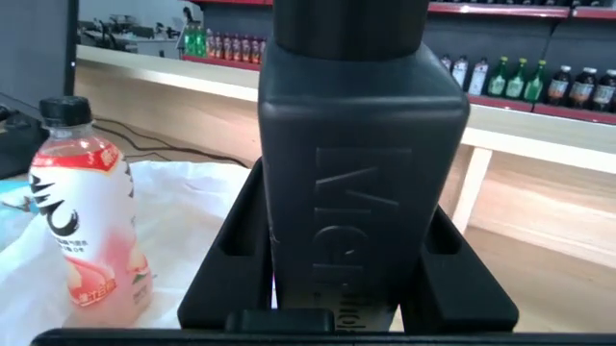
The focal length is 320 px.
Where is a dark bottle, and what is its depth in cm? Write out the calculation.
Pixel: (356, 163)
Opposite edges: (264, 165), (449, 165)
Size in the image = 449 - 264 = 185 px
Real size ≈ 3.5 cm
Depth = focal length * real size / size in the image = 320 * 3.5 / 185 = 6.1 cm
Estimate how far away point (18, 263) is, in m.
0.23
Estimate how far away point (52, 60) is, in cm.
47.1
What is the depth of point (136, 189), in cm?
36.5
